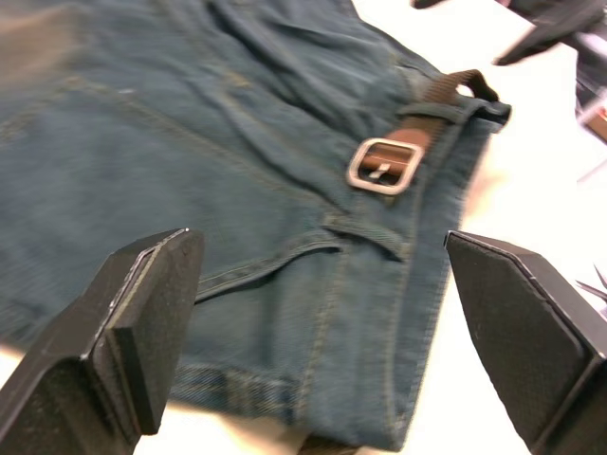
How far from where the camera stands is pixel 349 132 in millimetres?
269

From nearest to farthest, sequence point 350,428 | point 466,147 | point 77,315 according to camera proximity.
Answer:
point 77,315 < point 350,428 < point 466,147

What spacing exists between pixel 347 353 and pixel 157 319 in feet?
0.367

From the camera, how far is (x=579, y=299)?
2.54 inches

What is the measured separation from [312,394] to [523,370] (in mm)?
97

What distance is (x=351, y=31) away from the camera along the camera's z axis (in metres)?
0.366

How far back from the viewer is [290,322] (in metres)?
0.167

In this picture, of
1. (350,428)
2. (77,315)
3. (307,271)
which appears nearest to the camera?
(77,315)

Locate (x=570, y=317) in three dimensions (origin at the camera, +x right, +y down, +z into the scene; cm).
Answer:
(4.5, 1.5, 6.1)

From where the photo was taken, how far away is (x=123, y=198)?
0.188 metres

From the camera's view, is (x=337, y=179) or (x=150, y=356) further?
(x=337, y=179)

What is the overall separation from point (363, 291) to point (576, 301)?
0.416 ft

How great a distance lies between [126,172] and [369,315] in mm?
145

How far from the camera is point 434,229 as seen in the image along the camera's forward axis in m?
0.217

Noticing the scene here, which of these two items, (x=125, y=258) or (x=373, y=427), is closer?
(x=125, y=258)

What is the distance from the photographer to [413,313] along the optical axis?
185mm

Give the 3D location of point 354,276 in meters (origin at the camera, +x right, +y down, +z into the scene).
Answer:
(0.027, 0.026, 0.193)

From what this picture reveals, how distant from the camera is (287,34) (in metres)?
0.326

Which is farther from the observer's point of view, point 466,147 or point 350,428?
point 466,147

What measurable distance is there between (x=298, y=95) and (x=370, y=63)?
0.093m

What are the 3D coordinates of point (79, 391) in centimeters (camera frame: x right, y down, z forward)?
(-3.3, 2.5, 5.6)

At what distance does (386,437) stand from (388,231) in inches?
4.15

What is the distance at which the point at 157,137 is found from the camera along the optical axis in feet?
0.704
